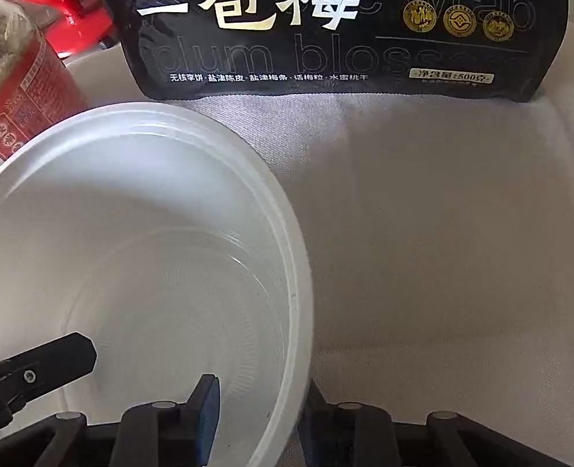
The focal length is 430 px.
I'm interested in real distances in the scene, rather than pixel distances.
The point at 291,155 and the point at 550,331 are 15.6 cm apart.
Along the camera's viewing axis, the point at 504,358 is 16.7 cm out.
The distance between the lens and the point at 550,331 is 16.9 cm.
